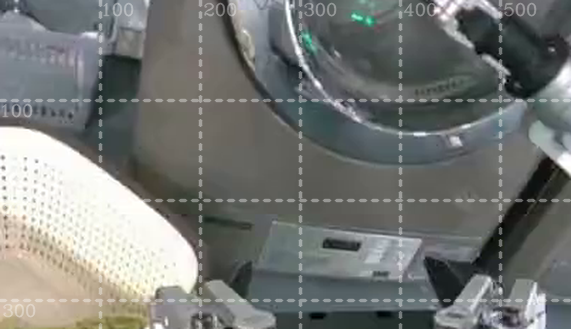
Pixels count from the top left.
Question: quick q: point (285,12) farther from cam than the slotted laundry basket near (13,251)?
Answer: nope

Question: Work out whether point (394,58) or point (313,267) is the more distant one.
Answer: point (313,267)

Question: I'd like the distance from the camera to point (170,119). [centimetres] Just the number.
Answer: 65.0

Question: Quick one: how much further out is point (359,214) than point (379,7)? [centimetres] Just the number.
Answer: 12.7

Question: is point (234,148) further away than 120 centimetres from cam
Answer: nope

